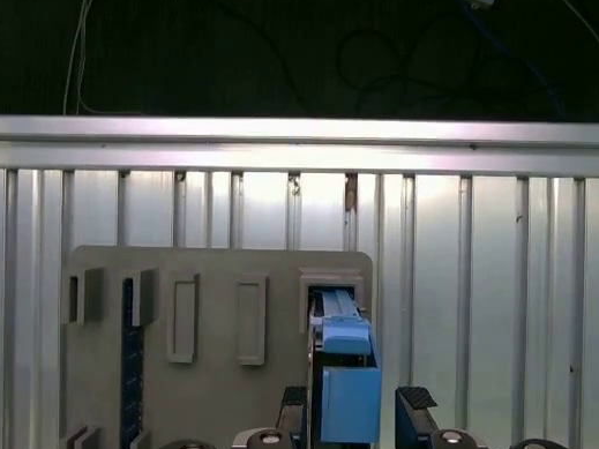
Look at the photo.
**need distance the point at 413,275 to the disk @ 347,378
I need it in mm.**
Around 171mm.

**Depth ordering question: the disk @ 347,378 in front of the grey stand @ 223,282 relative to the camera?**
Yes.

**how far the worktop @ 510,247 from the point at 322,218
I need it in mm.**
134mm

